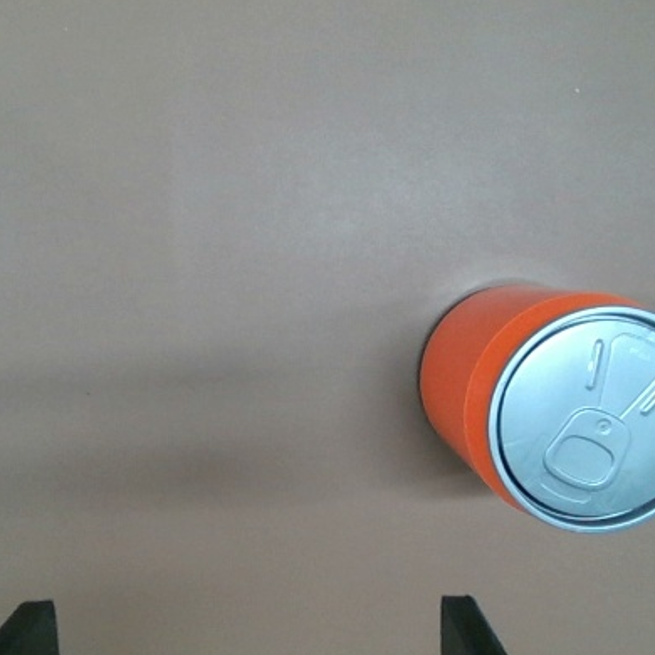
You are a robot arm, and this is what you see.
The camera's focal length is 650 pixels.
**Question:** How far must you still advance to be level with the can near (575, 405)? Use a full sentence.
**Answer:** Along the gripper's pointing direction, the can near (575, 405) lies ahead of the fingertips by 29.5cm.

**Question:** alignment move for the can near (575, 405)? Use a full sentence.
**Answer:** The in-plane displacement between the gripper axis and the can near (575, 405) amounts to 21.3cm right and 0.1cm up.

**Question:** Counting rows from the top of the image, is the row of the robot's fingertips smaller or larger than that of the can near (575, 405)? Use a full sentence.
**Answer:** The row number is larger for the robot's fingertips.

